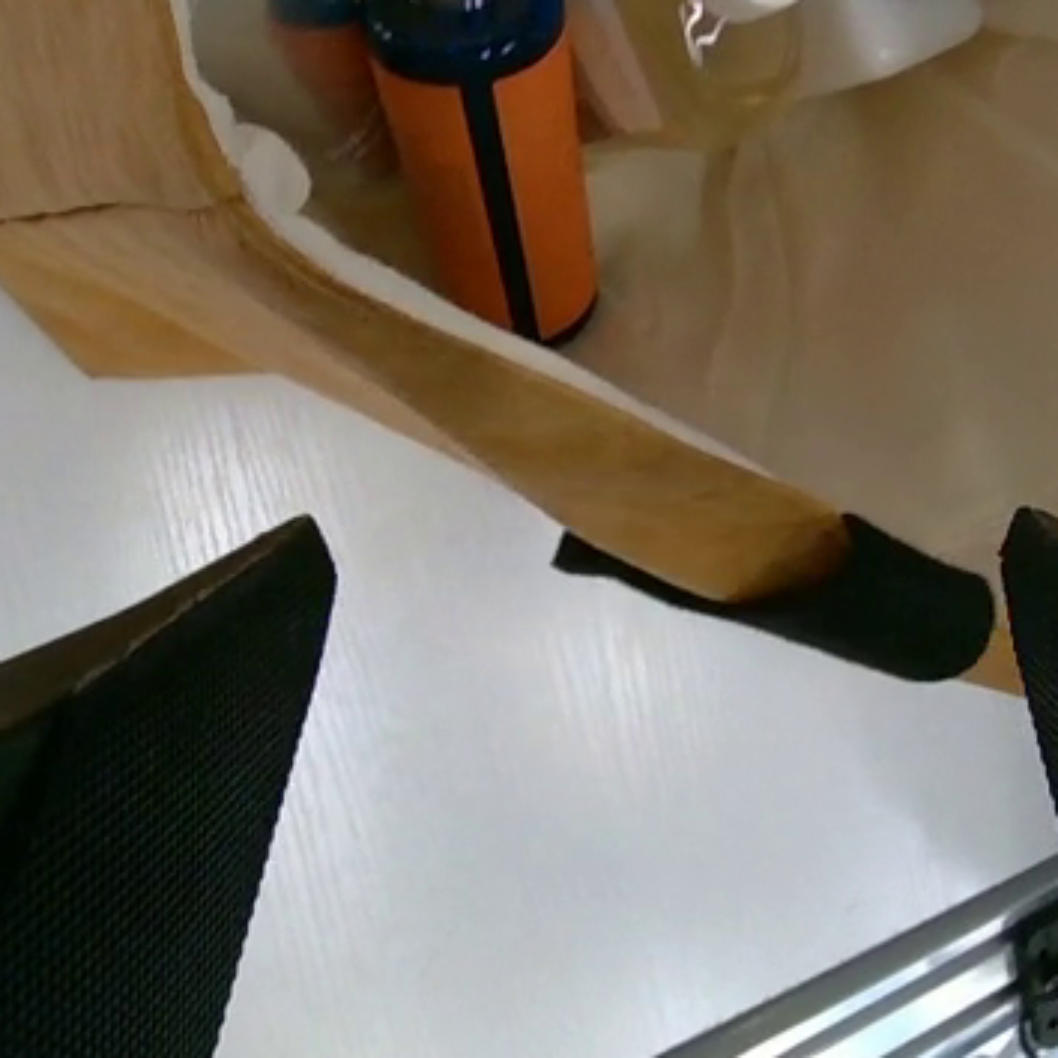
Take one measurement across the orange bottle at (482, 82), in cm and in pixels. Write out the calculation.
Real size ≈ 5.2 cm
Edge pixels: (382, 92), (572, 75)
Size in the image = √((572 − 382)² + (92 − 75)²) = 191 px
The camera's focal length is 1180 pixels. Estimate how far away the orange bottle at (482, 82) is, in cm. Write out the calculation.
Distance from the camera = focal length × real size / size in the image = 1180 × 5.2 / 191 = 32.1 cm
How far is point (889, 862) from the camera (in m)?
0.54
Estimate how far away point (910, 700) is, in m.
0.54
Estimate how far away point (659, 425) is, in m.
0.16
